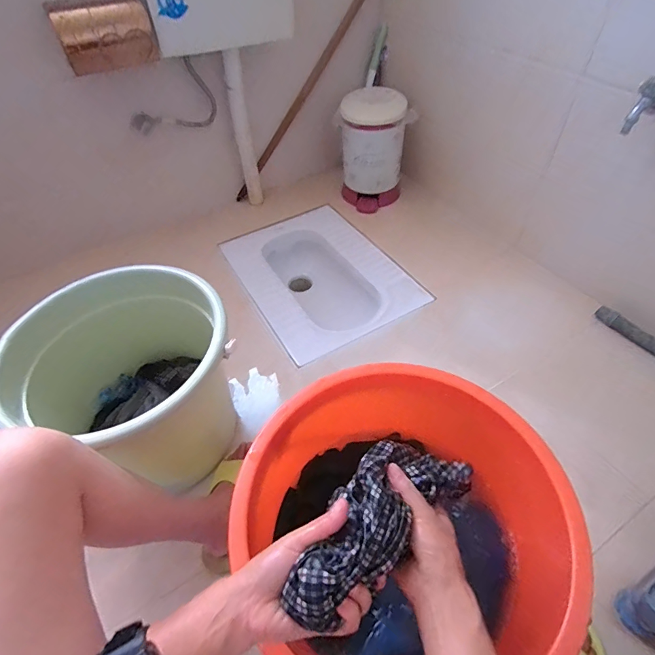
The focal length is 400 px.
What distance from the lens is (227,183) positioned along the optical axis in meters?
1.387

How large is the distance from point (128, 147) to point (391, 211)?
0.860 m

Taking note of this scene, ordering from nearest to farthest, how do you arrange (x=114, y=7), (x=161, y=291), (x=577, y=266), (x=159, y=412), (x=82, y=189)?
1. (x=159, y=412)
2. (x=161, y=291)
3. (x=114, y=7)
4. (x=577, y=266)
5. (x=82, y=189)

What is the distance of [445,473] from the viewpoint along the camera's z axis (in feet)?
1.280

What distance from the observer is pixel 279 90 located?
1.278 meters

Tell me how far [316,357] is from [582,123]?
89.3 cm

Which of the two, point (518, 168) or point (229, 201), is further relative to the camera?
point (229, 201)

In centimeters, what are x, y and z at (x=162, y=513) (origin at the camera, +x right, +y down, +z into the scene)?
(-21.2, 23.8, 51.6)

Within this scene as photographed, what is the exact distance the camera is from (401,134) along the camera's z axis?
1251mm

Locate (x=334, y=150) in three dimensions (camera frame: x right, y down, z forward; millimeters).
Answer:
(26, -635, 1445)

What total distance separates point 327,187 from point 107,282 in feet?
3.066

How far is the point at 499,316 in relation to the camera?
44.70 inches

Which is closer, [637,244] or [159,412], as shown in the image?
[159,412]

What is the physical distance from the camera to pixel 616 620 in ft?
2.076

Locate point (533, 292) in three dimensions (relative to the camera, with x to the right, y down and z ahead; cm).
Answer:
(57.6, -9.8, 112.6)

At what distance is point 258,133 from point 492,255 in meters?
0.857

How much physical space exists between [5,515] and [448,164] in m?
1.374

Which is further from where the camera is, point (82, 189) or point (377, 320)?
point (82, 189)

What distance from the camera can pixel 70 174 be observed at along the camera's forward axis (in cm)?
121.3

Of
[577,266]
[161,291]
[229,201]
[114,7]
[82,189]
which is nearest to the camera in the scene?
[161,291]

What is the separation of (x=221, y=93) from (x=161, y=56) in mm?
191

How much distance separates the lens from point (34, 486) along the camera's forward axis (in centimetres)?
39.4

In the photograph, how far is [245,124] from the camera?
128.9 centimetres
